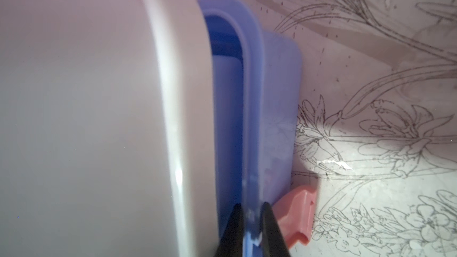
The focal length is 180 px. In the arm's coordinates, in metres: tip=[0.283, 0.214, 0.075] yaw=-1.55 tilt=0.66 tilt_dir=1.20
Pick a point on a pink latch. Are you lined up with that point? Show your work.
Pink latch: pixel (297, 209)
Spot straight below the gripper: (252, 214)
Error right in the picture ≈ 0.009 m
Error up in the picture ≈ -0.020 m, after correcting for the viewing angle (in raw pixels, the point is above the landing spot)
Picture right, in the arm's axes = (cos(yaw), sin(yaw)) = (cos(-1.55), sin(-1.55)) = (0.021, -1.000)
Picture up, in the arm's axes = (-sin(yaw), cos(yaw)) = (1.000, 0.021)
Move = error right * picture right + error up * picture up = 0.009 * (0.021, -1.000) + (-0.020) * (1.000, 0.021) = (-0.020, -0.009) m
Target = tip + move = (0.283, 0.214) + (-0.020, -0.009) = (0.263, 0.205) m
Length of the move = sqrt((-0.020)^2 + (-0.009)^2) = 0.022 m
Lined up (within 0.02 m)? 0.022 >= 0.02, so no
